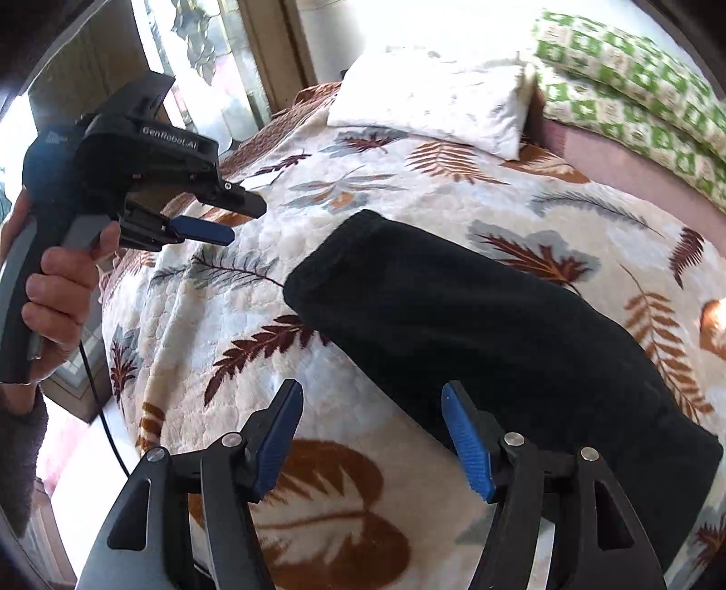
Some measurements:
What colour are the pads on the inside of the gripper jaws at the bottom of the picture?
The pads are blue.
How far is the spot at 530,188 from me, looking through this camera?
Roughly 31.5cm.
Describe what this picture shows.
A hand holds a gripper device at the left, above a leaf-patterned bed cover with a dark garment lying on it and pillows at the back, while another gripper's jaws reach in from the bottom.
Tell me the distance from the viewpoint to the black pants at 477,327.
Roughly 17.5cm.
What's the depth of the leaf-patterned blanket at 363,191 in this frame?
Roughly 33.5cm.
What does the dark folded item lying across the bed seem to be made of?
It seems to be made of soft fabric.
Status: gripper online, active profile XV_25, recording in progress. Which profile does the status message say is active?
The active profile is XV_25.
